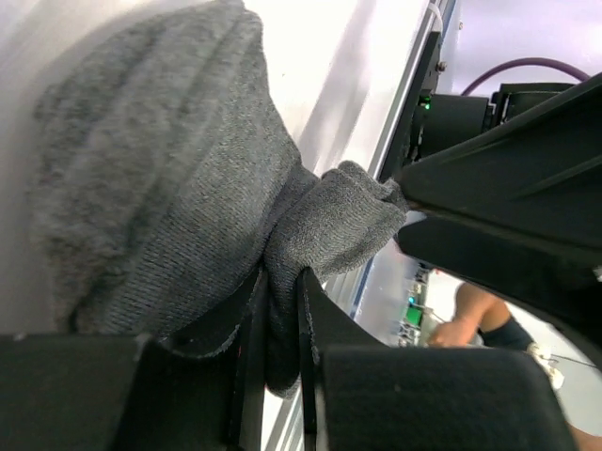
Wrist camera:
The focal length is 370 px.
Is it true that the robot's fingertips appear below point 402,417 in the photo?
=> No.
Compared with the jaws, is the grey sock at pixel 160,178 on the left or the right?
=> Left.
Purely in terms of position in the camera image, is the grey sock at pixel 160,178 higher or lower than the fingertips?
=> Higher.
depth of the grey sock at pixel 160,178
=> Approx. 8.1 centimetres.
